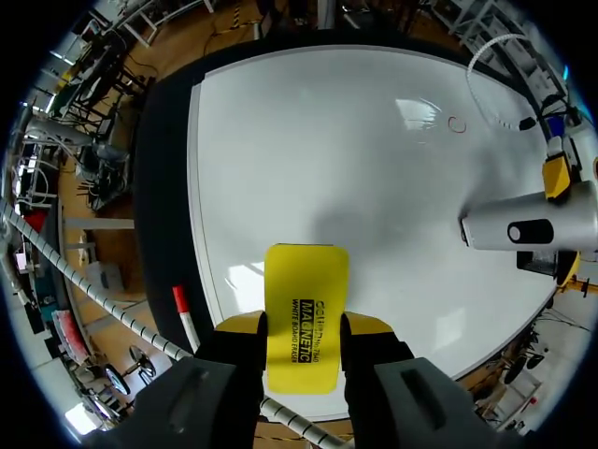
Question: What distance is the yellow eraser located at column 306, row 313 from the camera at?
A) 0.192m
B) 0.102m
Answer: B

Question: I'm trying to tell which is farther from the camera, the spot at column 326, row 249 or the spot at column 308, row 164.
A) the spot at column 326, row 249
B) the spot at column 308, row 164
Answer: B

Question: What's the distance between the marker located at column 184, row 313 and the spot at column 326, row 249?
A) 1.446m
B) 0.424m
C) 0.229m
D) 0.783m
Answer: C

